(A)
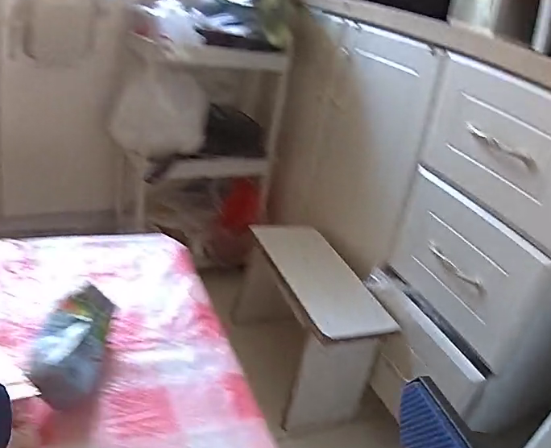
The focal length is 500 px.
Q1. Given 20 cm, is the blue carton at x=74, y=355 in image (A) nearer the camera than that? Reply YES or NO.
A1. NO

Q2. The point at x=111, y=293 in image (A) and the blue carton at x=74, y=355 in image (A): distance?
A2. 16.3 cm

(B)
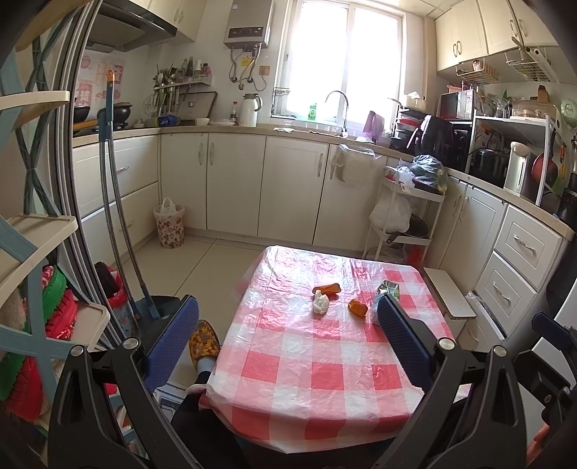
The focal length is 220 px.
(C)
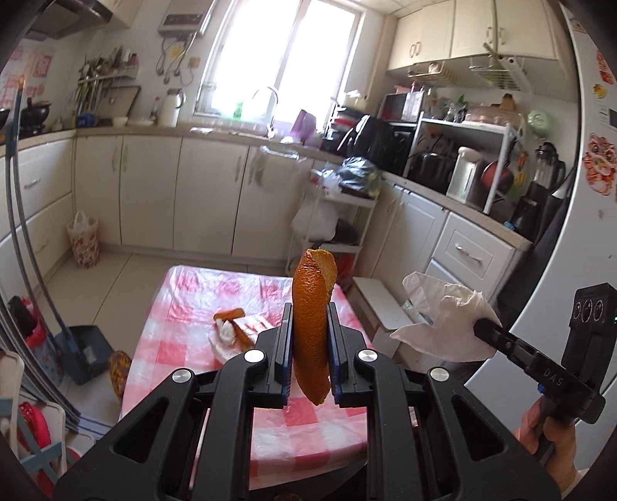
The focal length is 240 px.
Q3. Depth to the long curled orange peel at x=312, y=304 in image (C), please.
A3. 11.0 cm

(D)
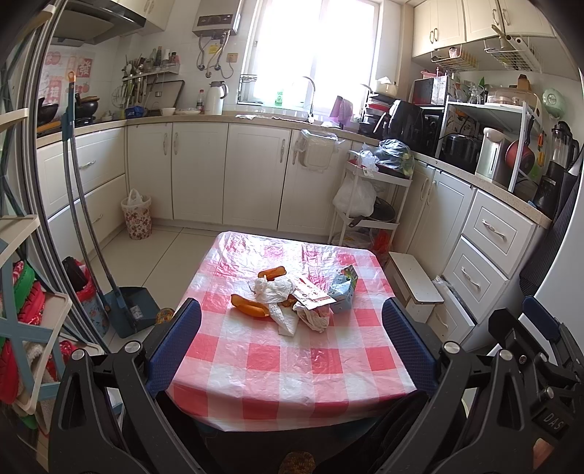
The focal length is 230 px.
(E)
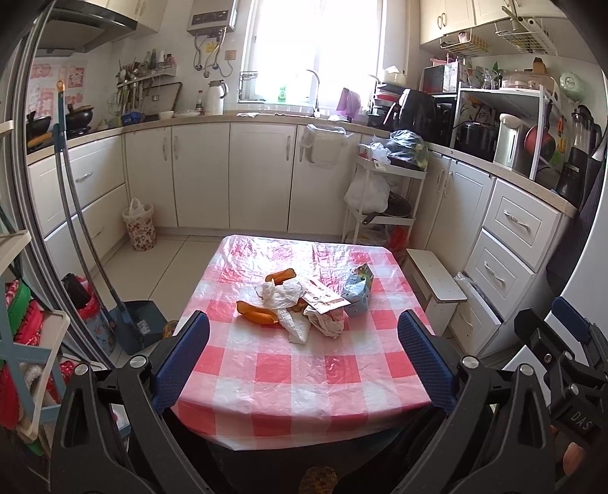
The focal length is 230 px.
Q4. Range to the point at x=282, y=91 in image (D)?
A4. 156.2 cm

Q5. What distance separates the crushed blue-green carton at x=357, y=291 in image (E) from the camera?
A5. 44.3 cm

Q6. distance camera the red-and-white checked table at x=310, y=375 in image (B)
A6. 30.6 cm

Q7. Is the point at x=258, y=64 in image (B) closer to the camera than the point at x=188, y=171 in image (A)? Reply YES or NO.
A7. NO

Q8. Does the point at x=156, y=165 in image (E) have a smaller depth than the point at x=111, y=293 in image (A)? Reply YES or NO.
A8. NO

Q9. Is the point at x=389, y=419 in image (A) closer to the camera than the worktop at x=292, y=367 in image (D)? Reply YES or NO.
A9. NO

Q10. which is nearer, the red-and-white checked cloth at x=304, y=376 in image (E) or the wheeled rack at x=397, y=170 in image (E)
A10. the red-and-white checked cloth

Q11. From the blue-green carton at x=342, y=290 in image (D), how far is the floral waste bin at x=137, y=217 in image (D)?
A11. 135.1 cm

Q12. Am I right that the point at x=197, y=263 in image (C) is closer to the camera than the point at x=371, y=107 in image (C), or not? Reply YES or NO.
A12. YES

